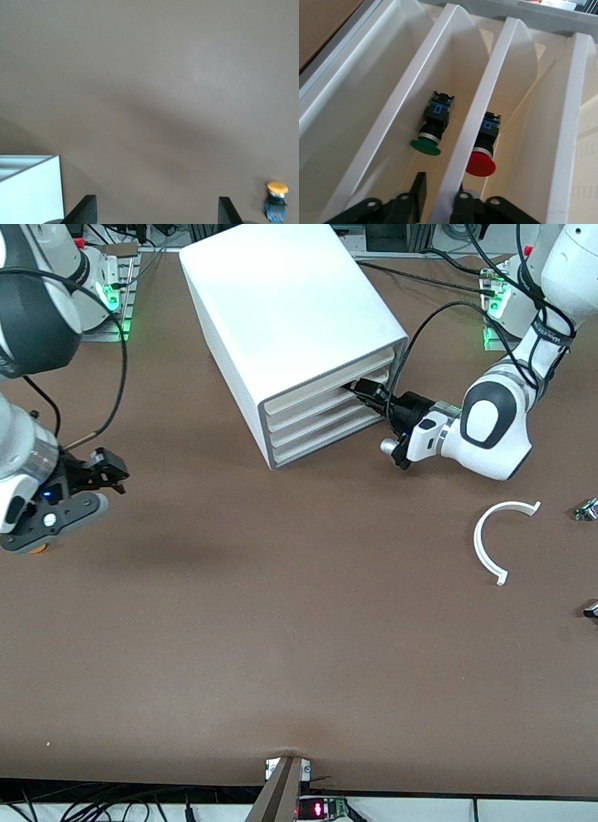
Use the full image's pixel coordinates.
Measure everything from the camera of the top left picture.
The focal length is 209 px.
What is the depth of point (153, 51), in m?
0.431
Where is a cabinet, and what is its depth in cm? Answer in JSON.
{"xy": [32, 193], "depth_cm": 40.4}
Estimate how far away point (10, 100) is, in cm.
48.0
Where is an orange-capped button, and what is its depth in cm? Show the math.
Location: (277, 201)
Opposite edges: (273, 222), (278, 182)
Size in pixels = √((278 − 273)² + (222 − 182)²) = 40 px
Physical size ≈ 8.7 cm
Depth = focal length × physical size ÷ size in pixels = 209 × 8.7 ÷ 40 = 45.5 cm
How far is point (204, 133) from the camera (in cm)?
44.8
